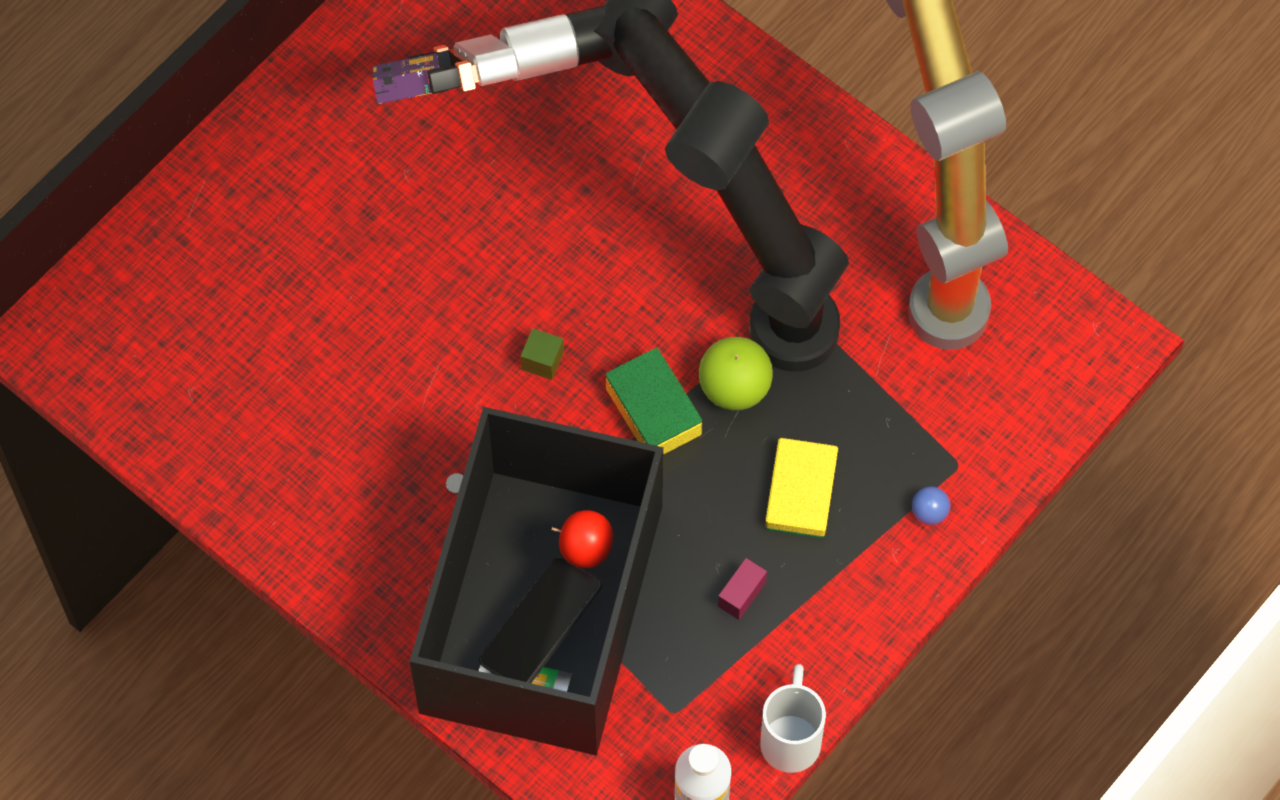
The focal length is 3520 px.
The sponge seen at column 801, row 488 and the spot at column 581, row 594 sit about 0.29 m from each other.
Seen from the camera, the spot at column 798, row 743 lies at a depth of 3.72 m.
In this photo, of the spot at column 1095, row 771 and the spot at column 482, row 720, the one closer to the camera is the spot at column 482, row 720.
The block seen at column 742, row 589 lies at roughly 3.86 m from the camera.
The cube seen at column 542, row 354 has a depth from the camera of 3.97 m.
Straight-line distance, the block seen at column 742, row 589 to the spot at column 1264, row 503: 1.32 m.
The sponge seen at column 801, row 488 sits 3.92 m from the camera.
